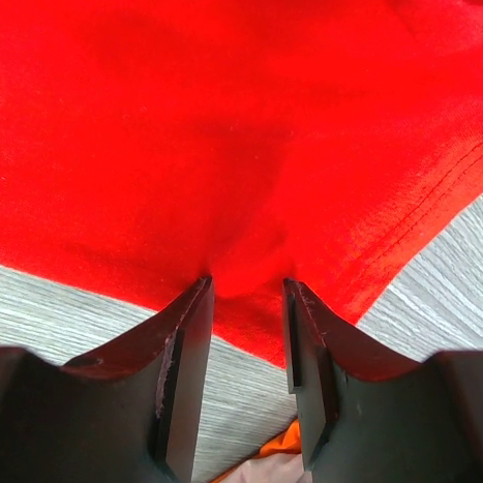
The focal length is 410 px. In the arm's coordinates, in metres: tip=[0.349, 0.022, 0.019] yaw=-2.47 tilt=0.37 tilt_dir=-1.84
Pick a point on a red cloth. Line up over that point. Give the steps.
Red cloth: pixel (124, 145)
Going straight down, the gripper lands at: (242, 279)
Offset right in the picture ≈ -0.032 m
Offset up in the picture ≈ 0.059 m
Picture right, in the arm's axes = (cos(yaw), sin(yaw)) = (cos(-2.47), sin(-2.47)) = (-0.783, -0.622)
Picture up, in the arm's axes = (-sin(yaw), cos(yaw)) = (0.622, -0.783)
Move = offset right × picture right + offset up × picture up = -0.032 × (-0.783, -0.622) + 0.059 × (0.622, -0.783) = (0.062, -0.026) m
New position = tip + move = (0.349, 0.022) + (0.062, -0.026) = (0.411, -0.004) m
Distance to move = √(0.062² + (-0.026)²) = 0.067 m
Already lined up (within 0.02 m)? 0.067 ≥ 0.02, so no
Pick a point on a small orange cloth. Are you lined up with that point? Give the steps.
Small orange cloth: pixel (285, 443)
Going straight down, the gripper lands at: (242, 279)
Offset right in the picture ≈ 0.026 m
Offset up in the picture ≈ -0.139 m
Picture right, in the arm's axes = (cos(yaw), sin(yaw)) = (cos(-2.47), sin(-2.47)) = (-0.783, -0.622)
Picture up, in the arm's axes = (-sin(yaw), cos(yaw)) = (0.622, -0.783)
Move = offset right × picture right + offset up × picture up = 0.026 × (-0.783, -0.622) + (-0.139) × (0.622, -0.783) = (-0.107, 0.093) m
New position = tip + move = (0.349, 0.022) + (-0.107, 0.093) = (0.242, 0.115) m
Distance to move = √((-0.107)² + 0.093²) = 0.142 m
Lined up (within 0.02 m)? 0.142 ≥ 0.02, so no
